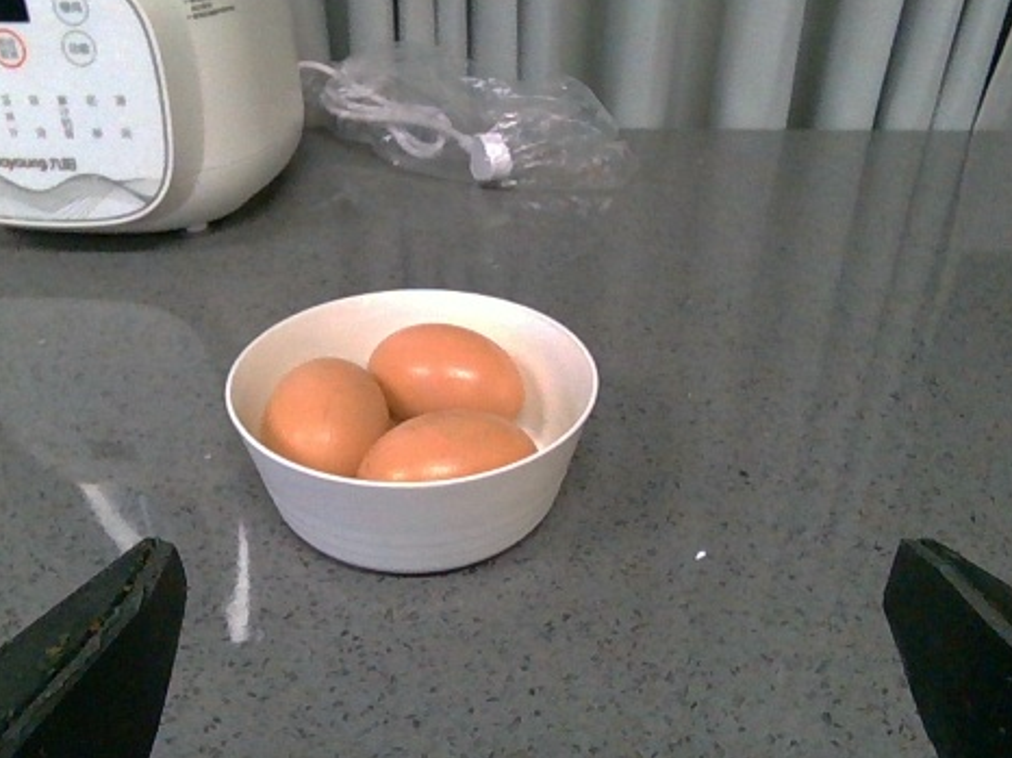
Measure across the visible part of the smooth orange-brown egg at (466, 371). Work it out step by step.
Actual span ≈ 5.2 cm
Edges: (372, 371), (520, 371)
Apparent span = 520 - 372 = 148 px
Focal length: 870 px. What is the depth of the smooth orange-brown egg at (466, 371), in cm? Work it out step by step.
Distance from the camera = focal length · actual span / apparent span = 870 · 5.2 / 148 = 30.6 cm
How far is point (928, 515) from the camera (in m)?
0.285
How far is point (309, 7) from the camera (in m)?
0.671
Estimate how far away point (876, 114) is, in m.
0.713
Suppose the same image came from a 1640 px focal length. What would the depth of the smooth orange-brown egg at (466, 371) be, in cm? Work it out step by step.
Distance from the camera = focal length · actual span / apparent span = 1640 · 5.2 / 148 = 57.6 cm
